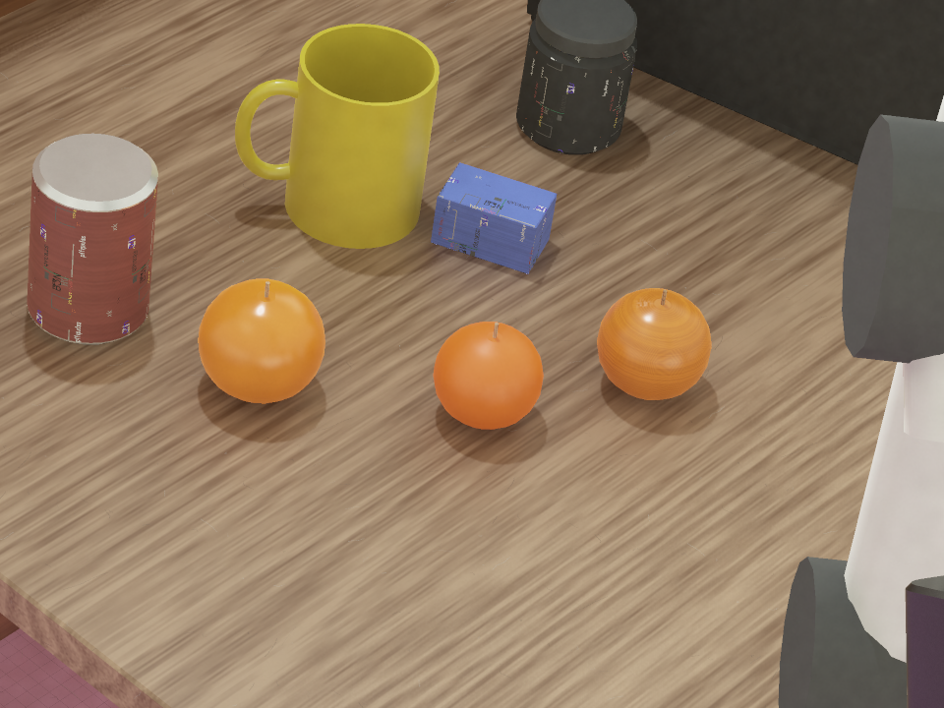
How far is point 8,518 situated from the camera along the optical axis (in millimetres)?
1800

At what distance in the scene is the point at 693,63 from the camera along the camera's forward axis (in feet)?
7.15

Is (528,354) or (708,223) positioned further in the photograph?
(708,223)

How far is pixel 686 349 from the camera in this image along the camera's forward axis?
1.91m

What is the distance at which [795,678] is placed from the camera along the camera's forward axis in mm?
1528

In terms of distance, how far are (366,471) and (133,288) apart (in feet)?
0.60

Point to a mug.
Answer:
[351, 143]

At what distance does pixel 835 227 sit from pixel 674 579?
369mm

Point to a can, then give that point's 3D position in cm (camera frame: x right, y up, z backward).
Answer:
(91,238), at (-22.3, 6.8, -186.4)

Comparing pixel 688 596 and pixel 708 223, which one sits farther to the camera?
pixel 708 223

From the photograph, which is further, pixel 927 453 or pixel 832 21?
pixel 832 21

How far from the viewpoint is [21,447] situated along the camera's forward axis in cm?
184.6

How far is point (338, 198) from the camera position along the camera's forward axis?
78.74 inches

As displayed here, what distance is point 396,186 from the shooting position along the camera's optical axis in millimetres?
2002

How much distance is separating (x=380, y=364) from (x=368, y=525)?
144mm

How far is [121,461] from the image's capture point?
1847mm

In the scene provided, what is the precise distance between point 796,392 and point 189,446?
38.3 centimetres

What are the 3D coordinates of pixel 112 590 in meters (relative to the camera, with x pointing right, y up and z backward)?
(-0.200, -0.131, -1.767)

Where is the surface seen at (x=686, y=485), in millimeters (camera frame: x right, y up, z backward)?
(128, -78, -1891)
